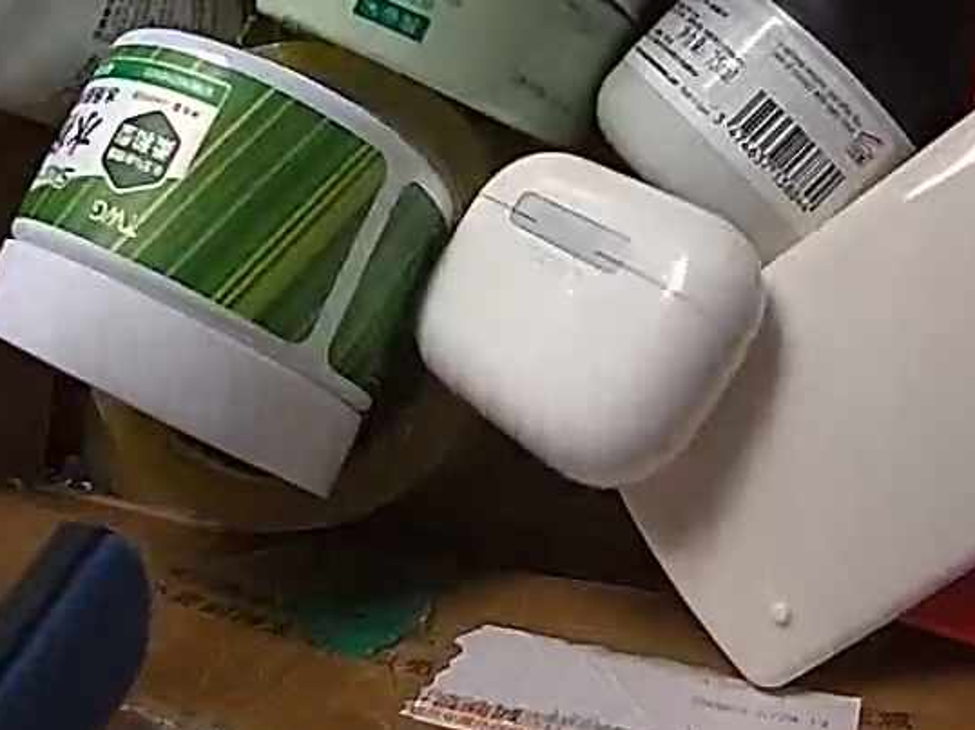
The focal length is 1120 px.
Wiping the photo from its left edge toward its right edge, which gets reached sooner, the barcode or the green-labelled jar? Return JSON.
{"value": "the green-labelled jar"}

Is the green-labelled jar's pixel column index in the image higher than the barcode's? Return JSON.
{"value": "no"}

